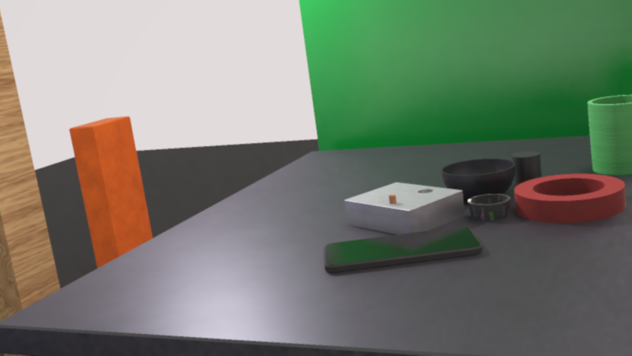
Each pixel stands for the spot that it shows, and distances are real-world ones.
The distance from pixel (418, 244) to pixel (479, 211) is 11.2 cm.
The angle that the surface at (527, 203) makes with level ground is 90°.
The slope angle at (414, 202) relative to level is 0°.
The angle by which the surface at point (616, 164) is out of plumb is 2°.
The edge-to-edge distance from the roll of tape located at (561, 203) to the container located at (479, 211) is 0.5 cm.
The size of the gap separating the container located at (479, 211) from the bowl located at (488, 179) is 1.7 cm.
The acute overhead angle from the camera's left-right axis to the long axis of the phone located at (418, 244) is 0°.
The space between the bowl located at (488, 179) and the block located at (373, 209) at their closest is 2.7 cm.
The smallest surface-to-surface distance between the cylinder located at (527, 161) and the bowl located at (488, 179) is 1.3 cm.
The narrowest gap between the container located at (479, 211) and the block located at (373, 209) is 0.6 cm.
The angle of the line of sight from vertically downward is 78°.
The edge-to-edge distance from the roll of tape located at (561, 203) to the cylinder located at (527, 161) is 4.7 cm.
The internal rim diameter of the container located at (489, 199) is 4.1 cm.
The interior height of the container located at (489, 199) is 1.4 cm.
